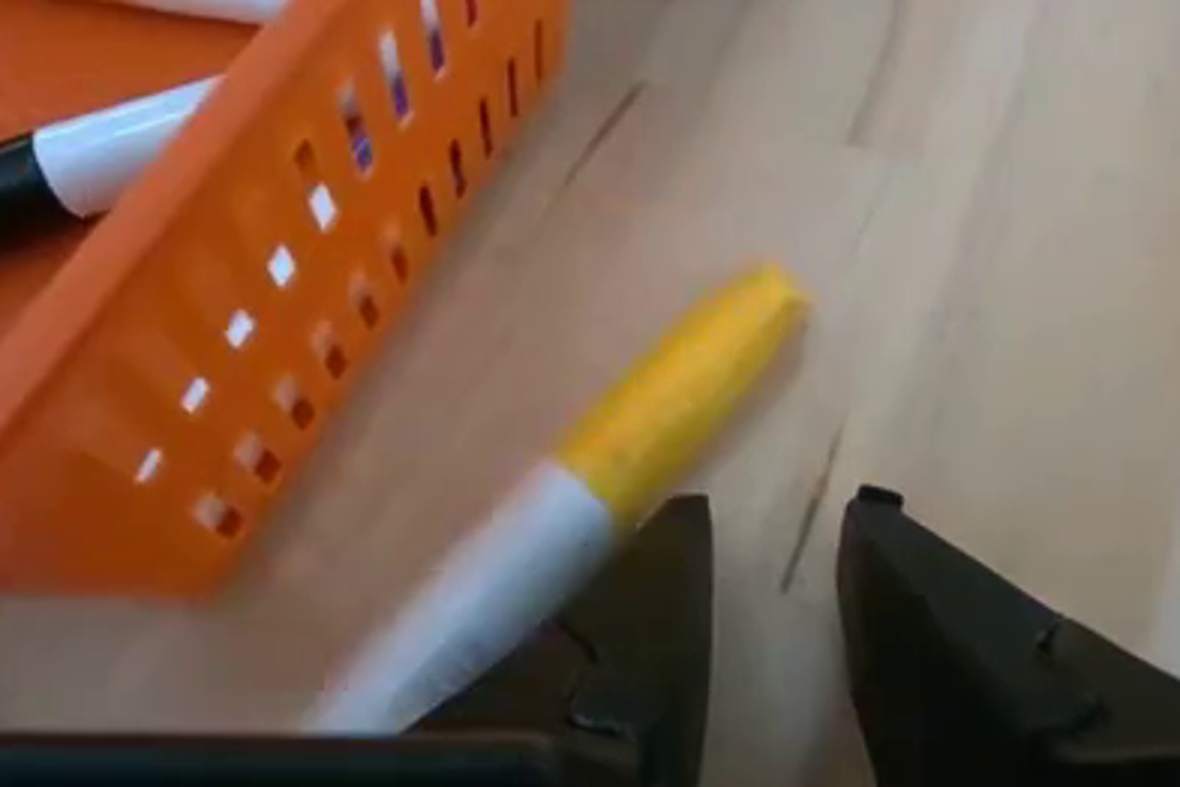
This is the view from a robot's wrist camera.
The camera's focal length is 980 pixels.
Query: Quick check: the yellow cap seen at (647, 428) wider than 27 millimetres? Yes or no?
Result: no
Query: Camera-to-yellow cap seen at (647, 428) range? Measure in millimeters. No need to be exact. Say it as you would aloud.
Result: one hundred ten millimetres
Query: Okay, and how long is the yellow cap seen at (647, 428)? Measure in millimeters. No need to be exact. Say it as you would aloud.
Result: thirty-five millimetres
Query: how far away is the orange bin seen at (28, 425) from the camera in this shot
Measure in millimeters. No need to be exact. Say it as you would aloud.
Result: seventy-one millimetres
